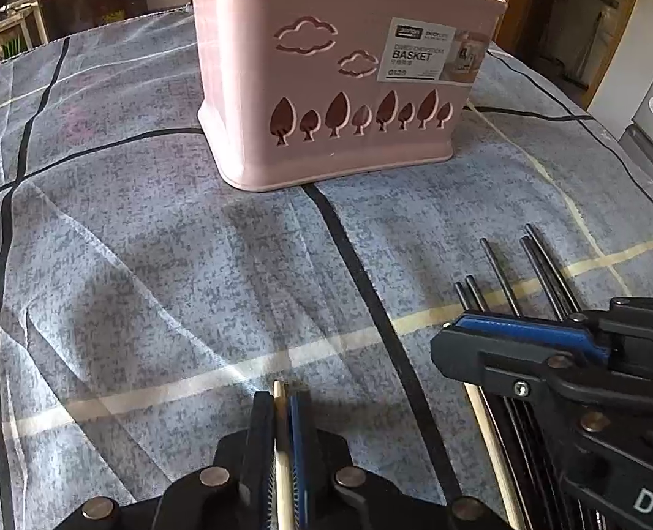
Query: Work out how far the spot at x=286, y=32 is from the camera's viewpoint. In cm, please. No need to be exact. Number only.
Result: 13
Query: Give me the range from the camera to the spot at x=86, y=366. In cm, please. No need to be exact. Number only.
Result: 12
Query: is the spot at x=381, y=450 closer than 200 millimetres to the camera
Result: yep
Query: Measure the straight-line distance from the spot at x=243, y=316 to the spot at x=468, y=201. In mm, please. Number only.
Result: 140
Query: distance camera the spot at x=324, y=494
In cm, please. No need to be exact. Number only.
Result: 7
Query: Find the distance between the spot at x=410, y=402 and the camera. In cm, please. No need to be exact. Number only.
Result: 13
